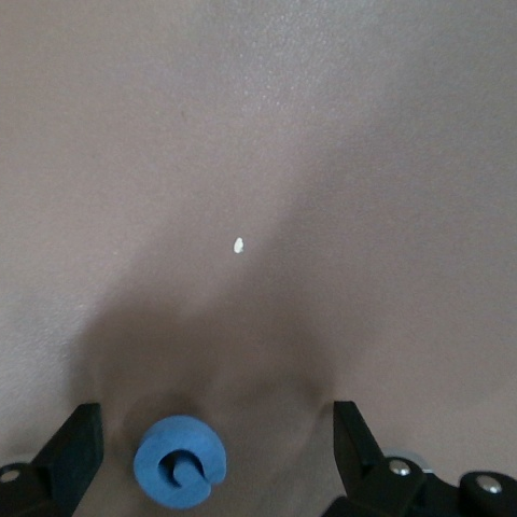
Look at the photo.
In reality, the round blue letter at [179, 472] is 3.3 cm wide.
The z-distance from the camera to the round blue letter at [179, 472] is 15.0 cm.
